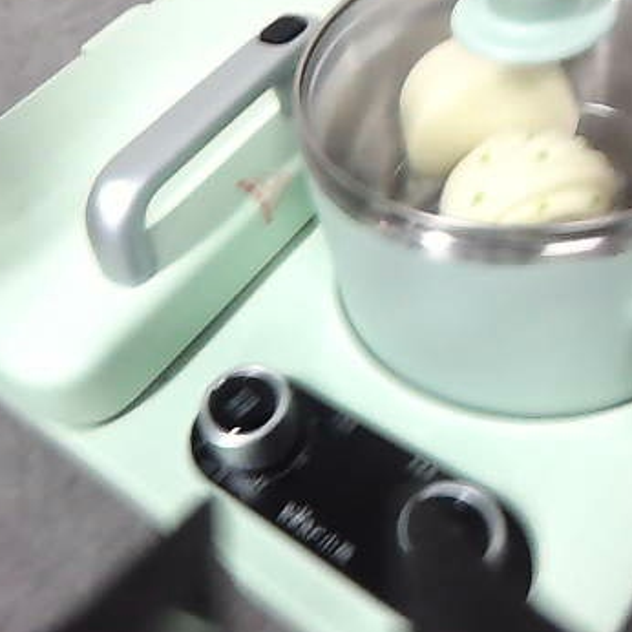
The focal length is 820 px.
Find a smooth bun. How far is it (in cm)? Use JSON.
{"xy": [484, 103], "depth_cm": 29.4}
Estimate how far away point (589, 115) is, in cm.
32.1
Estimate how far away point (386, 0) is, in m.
0.310
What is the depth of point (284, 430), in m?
0.286
